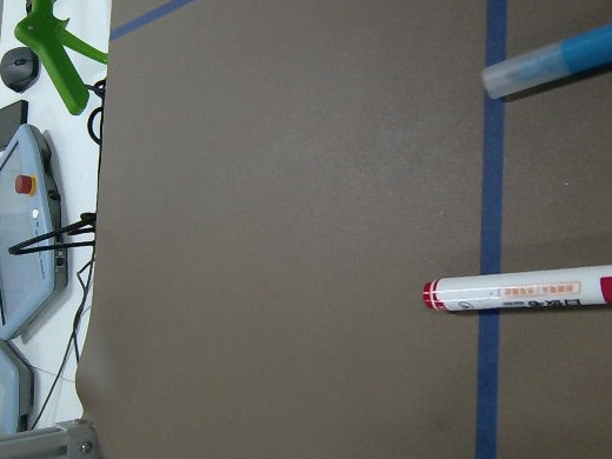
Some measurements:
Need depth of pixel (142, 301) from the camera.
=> I'd say 0.462 m.
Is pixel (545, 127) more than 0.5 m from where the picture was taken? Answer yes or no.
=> No
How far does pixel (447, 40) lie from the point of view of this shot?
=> Its depth is about 0.278 m.
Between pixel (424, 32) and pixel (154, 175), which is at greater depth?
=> Pixel (154, 175), by depth.
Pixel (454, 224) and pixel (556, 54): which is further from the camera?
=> It's pixel (454, 224).
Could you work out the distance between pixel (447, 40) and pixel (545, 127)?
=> Best guess: 0.073 m.
